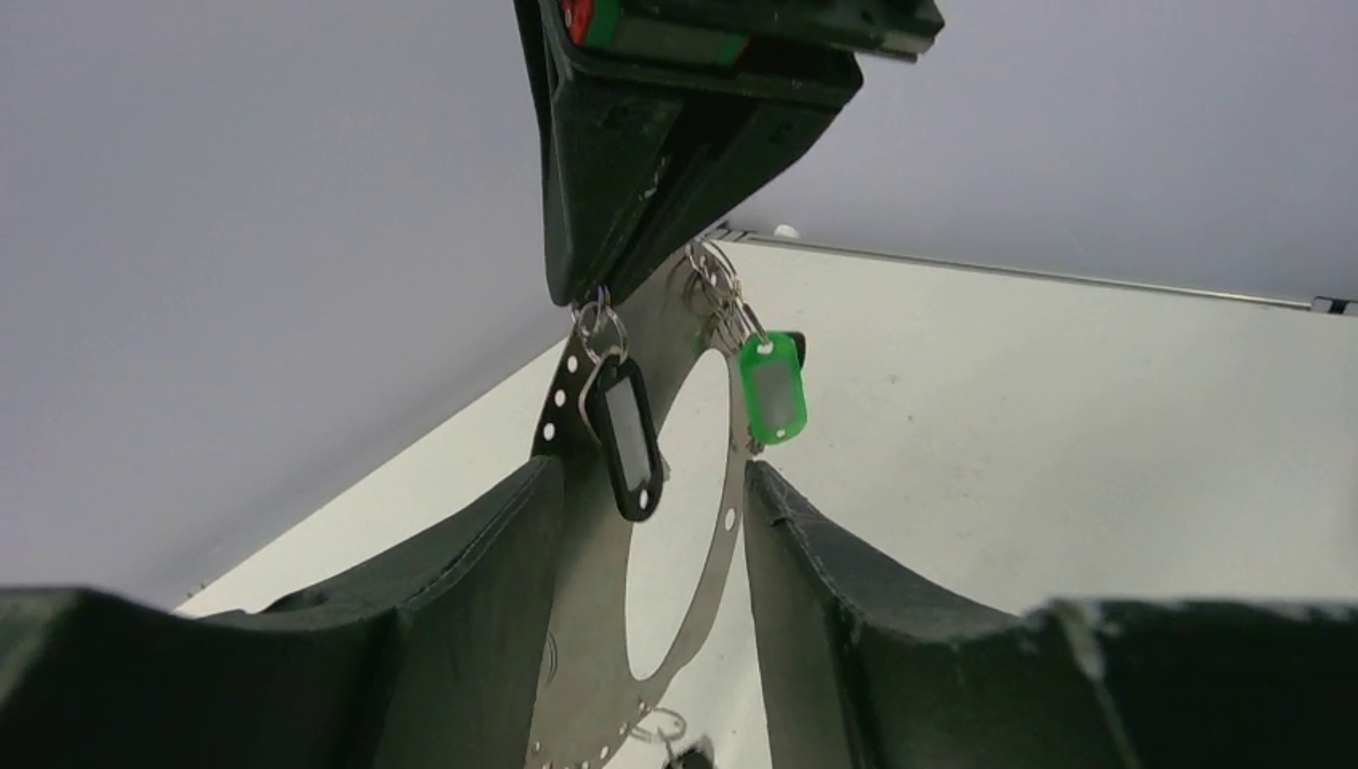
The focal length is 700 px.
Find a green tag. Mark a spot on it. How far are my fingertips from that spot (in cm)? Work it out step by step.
Where the fingertips would meet: pixel (650, 471), depth ~ 14.9 cm
Green tag: pixel (771, 367), depth ~ 22.1 cm
Ahead = object depth - fingertip depth = 22.1 - 14.9 = 7.2 cm
Right of the fingertips ~ 3.6 cm
Down from the fingertips ~ -2.5 cm
Distance = sqrt(ahead**2 + right**2 + down**2) = sqrt(7.2**2 + 3.6**2 + (-2.5)**2) = 8.4 cm
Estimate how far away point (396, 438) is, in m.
0.739
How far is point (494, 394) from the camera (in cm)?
74.3
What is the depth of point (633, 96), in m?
0.118
